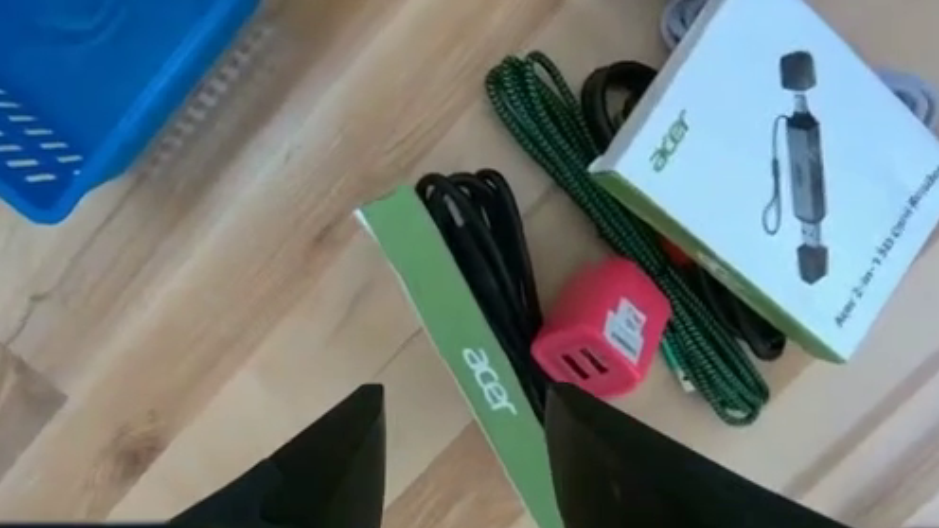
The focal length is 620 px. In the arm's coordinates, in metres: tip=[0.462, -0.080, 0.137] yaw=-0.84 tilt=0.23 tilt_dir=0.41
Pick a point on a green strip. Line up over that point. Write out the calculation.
Green strip: pixel (474, 379)
Going straight down, the gripper lands at: (440, 349)
Error right in the picture: about 0.010 m
Error up in the picture: about -0.009 m
Picture right, in the arm's axes = (cos(yaw), sin(yaw)) = (cos(-0.84), sin(-0.84)) = (0.667, -0.745)
Picture up, in the arm's axes = (-sin(yaw), cos(yaw)) = (0.745, 0.667)
Move = error right * picture right + error up * picture up = 0.010 * (0.667, -0.745) + (-0.009) * (0.745, 0.667) = (0.000, -0.013) m
New position = tip + move = (0.462, -0.080) + (0.000, -0.013) = (0.462, -0.093) m
Distance to move = sqrt(0.000^2 + (-0.013)^2) = 0.013 m
Lined up before moving (within 0.02 m)? 0.013 < 0.02, so yes
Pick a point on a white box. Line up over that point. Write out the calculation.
White box: pixel (777, 139)
Going straight down, the gripper lands at: (440, 349)
Error right in the picture: about 0.115 m
Error up in the picture: about 0.061 m
Picture right, in the arm's axes = (cos(yaw), sin(yaw)) = (cos(-0.84), sin(-0.84)) = (0.667, -0.745)
Picture up, in the arm's axes = (-sin(yaw), cos(yaw)) = (0.745, 0.667)
Move = error right * picture right + error up * picture up = 0.115 * (0.667, -0.745) + 0.061 * (0.745, 0.667) = (0.122, -0.045) m
New position = tip + move = (0.462, -0.080) + (0.122, -0.045) = (0.584, -0.125) m
Distance to move = sqrt(0.122^2 + (-0.045)^2) = 0.130 m
Lined up before moving (within 0.02 m)? 0.130 >= 0.02, so no
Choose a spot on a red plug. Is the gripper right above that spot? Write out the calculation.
Red plug: pixel (604, 330)
Going straight down, the gripper lands at: (440, 349)
Error right in the picture: about 0.059 m
Error up in the picture: about -0.002 m
Picture right, in the arm's axes = (cos(yaw), sin(yaw)) = (cos(-0.84), sin(-0.84)) = (0.667, -0.745)
Picture up, in the arm's axes = (-sin(yaw), cos(yaw)) = (0.745, 0.667)
Move = error right * picture right + error up * picture up = 0.059 * (0.667, -0.745) + (-0.002) * (0.745, 0.667) = (0.038, -0.045) m
New position = tip + move = (0.462, -0.080) + (0.038, -0.045) = (0.500, -0.125) m
Distance to move = sqrt(0.038^2 + (-0.045)^2) = 0.059 m
Lined up (within 0.02 m)? 0.059 >= 0.02, so no
